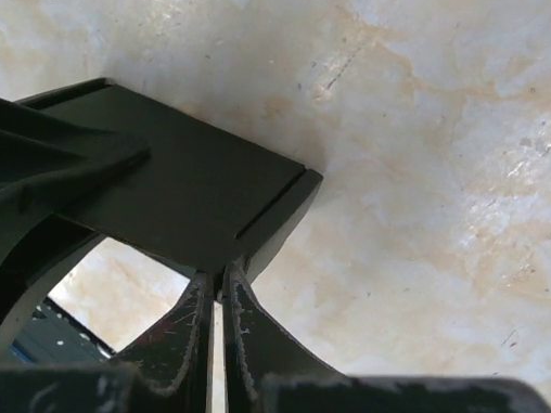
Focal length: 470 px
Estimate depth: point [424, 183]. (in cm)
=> 22
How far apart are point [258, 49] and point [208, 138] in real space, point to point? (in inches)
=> 2
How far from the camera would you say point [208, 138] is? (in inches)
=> 9
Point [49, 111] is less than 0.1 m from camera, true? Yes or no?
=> no
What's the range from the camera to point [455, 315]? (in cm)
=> 23
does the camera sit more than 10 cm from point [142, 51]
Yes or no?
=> yes
